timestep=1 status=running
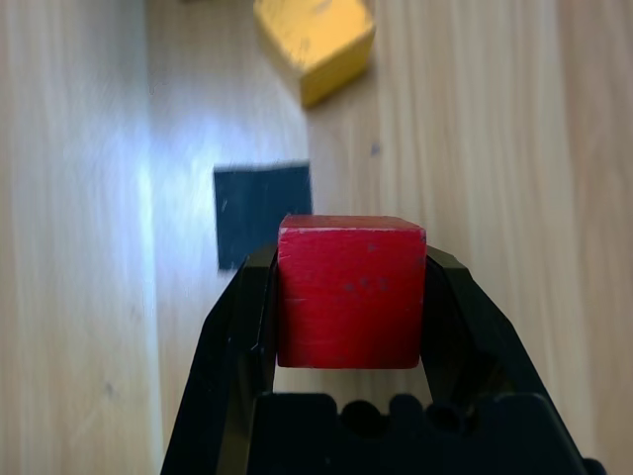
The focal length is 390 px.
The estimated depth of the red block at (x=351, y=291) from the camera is 11.0 cm.
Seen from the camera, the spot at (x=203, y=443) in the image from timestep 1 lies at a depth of 6.5 cm.
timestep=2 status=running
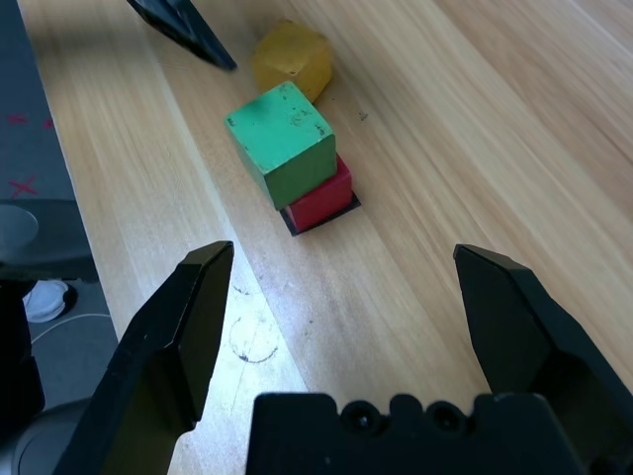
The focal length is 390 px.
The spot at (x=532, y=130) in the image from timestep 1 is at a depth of 20.8 cm.
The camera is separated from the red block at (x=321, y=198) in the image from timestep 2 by 22.7 cm.
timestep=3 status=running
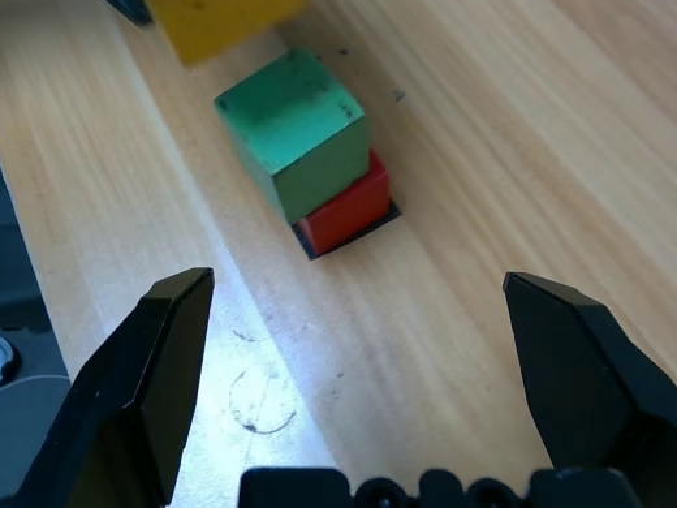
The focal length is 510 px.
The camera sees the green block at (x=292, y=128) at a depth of 18.2 cm.
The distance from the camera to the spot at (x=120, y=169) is 27.3 cm.
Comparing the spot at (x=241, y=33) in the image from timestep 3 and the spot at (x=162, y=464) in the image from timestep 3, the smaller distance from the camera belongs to the spot at (x=162, y=464) in the image from timestep 3.
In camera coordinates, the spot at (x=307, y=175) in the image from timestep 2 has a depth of 20.5 cm.
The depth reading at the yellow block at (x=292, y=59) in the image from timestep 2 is 25.6 cm.
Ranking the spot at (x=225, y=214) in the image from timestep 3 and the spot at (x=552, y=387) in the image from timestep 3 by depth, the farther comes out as the spot at (x=225, y=214) in the image from timestep 3.
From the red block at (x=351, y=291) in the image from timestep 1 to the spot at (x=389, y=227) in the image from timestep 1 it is 2.1 cm.
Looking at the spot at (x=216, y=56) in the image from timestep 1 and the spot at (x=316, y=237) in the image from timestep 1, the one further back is the spot at (x=216, y=56) in the image from timestep 1.
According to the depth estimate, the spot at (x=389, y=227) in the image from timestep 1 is 10.9 cm from the camera.
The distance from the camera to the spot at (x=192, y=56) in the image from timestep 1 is 20.6 cm.
